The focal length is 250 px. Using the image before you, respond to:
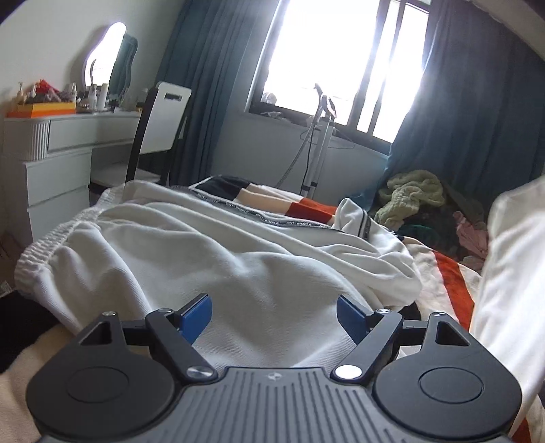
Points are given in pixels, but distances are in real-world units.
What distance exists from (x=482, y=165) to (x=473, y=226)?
0.568m

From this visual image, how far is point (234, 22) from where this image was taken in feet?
5.033

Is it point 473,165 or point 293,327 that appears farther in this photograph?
point 473,165

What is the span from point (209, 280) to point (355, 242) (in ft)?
0.808

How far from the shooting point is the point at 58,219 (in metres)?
0.826

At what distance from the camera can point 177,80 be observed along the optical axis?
1815mm

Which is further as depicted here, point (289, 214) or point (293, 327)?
point (289, 214)

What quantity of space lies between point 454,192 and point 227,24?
2185mm

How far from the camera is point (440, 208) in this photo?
4.149ft

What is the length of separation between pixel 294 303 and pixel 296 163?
1.635 m

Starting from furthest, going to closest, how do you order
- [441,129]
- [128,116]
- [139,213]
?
[441,129] > [128,116] > [139,213]

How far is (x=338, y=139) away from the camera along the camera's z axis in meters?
1.687

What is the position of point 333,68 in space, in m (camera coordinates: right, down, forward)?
(0.448, -1.348, 1.661)

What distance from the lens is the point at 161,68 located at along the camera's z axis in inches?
69.62

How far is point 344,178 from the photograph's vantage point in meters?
1.730

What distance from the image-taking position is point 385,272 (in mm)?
330

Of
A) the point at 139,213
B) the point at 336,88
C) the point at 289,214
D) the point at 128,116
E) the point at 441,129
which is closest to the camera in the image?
the point at 139,213

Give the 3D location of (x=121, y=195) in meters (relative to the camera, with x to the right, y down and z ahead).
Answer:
(-0.270, -0.075, 0.380)

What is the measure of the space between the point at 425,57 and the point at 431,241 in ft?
4.392

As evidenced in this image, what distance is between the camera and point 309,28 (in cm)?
157.0

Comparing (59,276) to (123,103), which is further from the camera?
(123,103)

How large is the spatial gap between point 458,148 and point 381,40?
3.449 feet

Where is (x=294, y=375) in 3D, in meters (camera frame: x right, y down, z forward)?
(0.005, 0.036, 0.061)
